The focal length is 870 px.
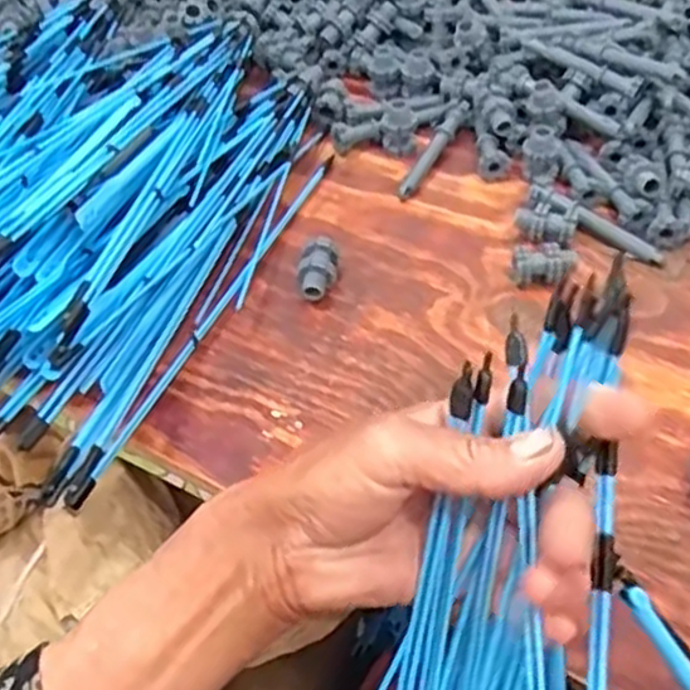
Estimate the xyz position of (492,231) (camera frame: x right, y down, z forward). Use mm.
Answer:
(98, -75, 574)

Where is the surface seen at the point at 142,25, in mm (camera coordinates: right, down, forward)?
(-176, -277, 755)

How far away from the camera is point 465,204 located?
0.598 m

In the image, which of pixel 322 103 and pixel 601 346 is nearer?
pixel 601 346

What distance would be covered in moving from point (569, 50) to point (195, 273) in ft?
1.082

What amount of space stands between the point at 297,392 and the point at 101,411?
0.367ft

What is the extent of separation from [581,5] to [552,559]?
0.537 m

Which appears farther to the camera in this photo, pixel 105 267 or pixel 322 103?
pixel 322 103

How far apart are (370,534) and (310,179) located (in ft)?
1.161

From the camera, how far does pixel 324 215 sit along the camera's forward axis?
59.7 cm

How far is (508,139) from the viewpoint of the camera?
24.28 inches

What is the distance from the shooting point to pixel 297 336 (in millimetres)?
524

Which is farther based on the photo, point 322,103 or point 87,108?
point 322,103

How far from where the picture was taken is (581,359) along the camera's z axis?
313 millimetres

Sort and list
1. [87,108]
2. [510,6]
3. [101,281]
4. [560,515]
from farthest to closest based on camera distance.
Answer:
[510,6], [87,108], [101,281], [560,515]

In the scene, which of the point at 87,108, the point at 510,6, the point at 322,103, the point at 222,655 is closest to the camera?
the point at 222,655

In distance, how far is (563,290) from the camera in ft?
1.052

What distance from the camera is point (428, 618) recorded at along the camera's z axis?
1.145ft

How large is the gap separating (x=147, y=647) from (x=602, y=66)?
1.679 feet

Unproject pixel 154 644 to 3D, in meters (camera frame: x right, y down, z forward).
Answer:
(-0.073, 0.115, 0.331)

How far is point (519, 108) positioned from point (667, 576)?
0.358 m

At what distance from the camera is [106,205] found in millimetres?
502

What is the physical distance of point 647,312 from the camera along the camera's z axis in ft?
1.694
